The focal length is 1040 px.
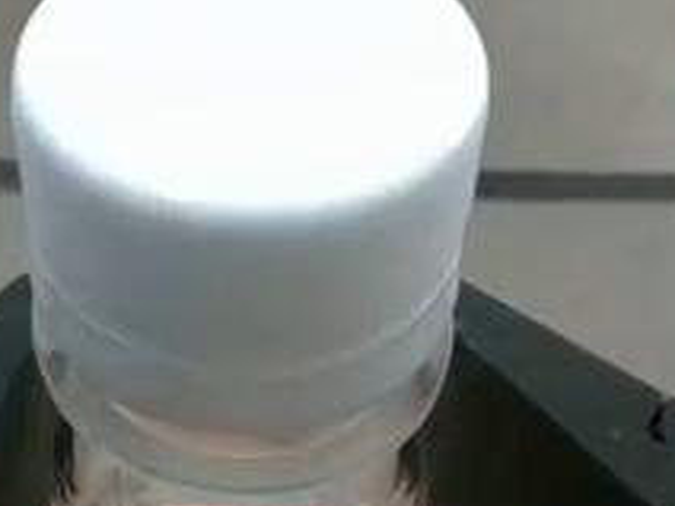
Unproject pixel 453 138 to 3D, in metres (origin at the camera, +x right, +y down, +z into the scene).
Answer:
(0.007, -0.007, 0.066)

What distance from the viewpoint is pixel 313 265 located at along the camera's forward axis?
0.216 feet

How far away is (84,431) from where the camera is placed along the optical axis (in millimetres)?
79

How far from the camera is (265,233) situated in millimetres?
63

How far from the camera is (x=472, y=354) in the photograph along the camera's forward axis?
0.092 m

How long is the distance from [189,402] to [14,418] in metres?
0.015

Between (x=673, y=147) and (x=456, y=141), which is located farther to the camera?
(x=673, y=147)

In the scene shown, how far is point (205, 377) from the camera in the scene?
7.1 centimetres

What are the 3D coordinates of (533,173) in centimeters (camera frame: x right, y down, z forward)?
(34.0, -14.7, 193.9)

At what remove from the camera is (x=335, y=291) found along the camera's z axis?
68 millimetres

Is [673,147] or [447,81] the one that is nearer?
[447,81]

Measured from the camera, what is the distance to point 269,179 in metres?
0.063

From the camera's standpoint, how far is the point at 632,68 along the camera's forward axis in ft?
7.214

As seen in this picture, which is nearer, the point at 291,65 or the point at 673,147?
the point at 291,65

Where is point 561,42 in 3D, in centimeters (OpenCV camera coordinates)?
(45.8, -44.2, 224.1)

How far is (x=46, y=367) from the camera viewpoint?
0.078 m

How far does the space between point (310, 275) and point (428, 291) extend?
1.1cm

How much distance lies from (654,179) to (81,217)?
6.534ft

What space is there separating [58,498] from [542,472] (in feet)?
0.128
